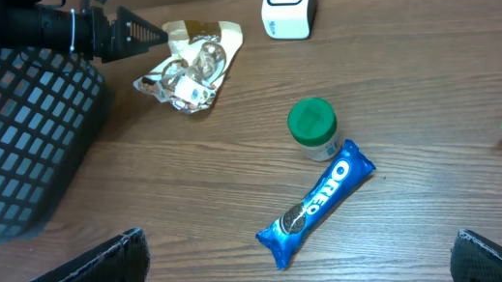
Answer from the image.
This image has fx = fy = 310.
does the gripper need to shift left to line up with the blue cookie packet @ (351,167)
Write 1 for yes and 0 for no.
0
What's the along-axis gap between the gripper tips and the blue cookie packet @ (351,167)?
0.299 metres
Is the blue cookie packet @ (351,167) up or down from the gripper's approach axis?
down
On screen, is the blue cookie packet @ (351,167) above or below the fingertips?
above
